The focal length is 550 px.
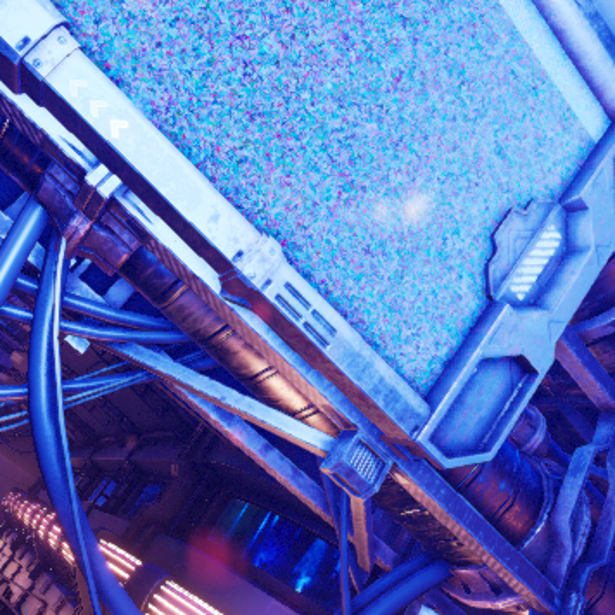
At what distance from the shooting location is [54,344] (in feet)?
12.0

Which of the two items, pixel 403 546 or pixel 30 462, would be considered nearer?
pixel 403 546

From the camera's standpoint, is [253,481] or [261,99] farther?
[253,481]

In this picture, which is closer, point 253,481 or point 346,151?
point 346,151

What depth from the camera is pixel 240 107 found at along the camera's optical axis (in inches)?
119

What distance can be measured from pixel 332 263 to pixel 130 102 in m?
1.31

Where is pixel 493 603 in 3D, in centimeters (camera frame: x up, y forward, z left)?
(-285, 516, -176)

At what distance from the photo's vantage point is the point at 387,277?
3368mm

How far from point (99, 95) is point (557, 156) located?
3037 mm

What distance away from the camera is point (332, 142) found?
129 inches

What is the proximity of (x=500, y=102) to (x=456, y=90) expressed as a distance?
13.8 inches

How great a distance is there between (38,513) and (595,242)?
51.6 feet

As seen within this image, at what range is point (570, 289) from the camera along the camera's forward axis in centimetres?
382

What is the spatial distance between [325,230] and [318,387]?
44.4 inches

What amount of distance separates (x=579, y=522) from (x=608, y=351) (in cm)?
179

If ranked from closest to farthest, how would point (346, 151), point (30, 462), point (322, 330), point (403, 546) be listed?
point (322, 330) → point (346, 151) → point (403, 546) → point (30, 462)

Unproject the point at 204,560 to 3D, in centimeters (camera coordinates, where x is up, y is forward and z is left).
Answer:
(-432, 878, 175)

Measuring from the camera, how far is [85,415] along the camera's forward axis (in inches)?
711

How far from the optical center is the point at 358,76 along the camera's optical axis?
11.2ft

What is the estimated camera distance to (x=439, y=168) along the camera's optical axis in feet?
11.9

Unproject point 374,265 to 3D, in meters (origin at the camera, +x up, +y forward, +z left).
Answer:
(0.22, 3.33, -0.37)

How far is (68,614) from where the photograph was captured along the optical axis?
9988 millimetres

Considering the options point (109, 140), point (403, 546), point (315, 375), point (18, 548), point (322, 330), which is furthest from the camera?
point (18, 548)
